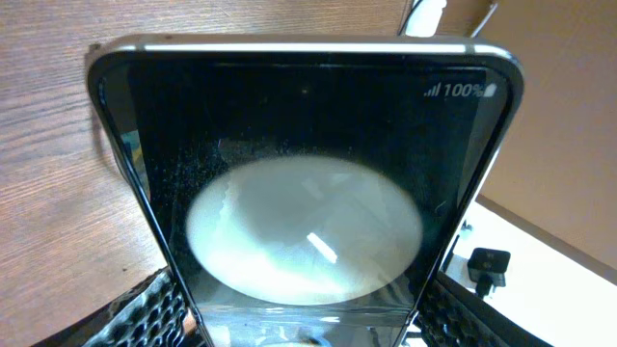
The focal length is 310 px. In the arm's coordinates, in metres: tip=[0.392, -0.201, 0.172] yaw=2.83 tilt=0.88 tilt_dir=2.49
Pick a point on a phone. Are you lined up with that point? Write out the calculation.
Phone: at (305, 145)
Going straight down, the gripper lands at: (305, 284)
Offset right in the picture ≈ -0.001 m
Offset up in the picture ≈ 0.051 m
Picture right, in the arm's axes = (cos(yaw), sin(yaw)) = (cos(2.83), sin(2.83)) = (-0.952, 0.307)
Picture up, in the arm's axes = (-sin(yaw), cos(yaw)) = (-0.307, -0.952)
Move = offset right × picture right + offset up × picture up = -0.001 × (-0.952, 0.307) + 0.051 × (-0.307, -0.952) = (-0.015, -0.049) m
Goal = tip + move = (0.392, -0.201) + (-0.015, -0.049) = (0.377, -0.250) m
Length of the move = √((-0.015)² + (-0.049)²) = 0.051 m
Lined up (within 0.02 m)? 0.051 ≥ 0.02, so no
